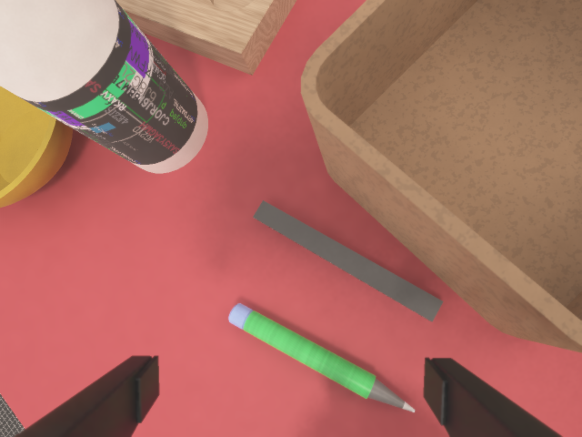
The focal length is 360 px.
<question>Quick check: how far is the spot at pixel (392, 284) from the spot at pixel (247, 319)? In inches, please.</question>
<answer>3 in.</answer>
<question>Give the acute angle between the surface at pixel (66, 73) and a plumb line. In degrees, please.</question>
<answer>0 deg.</answer>
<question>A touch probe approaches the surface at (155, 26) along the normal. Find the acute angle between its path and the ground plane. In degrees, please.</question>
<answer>0 deg.</answer>
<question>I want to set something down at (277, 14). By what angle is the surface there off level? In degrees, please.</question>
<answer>90 deg.</answer>
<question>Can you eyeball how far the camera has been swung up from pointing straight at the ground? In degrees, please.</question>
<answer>18 deg.</answer>
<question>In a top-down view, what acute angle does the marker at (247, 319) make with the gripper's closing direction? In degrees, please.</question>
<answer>26 deg.</answer>
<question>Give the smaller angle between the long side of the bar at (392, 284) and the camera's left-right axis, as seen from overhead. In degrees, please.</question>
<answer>32 deg.</answer>
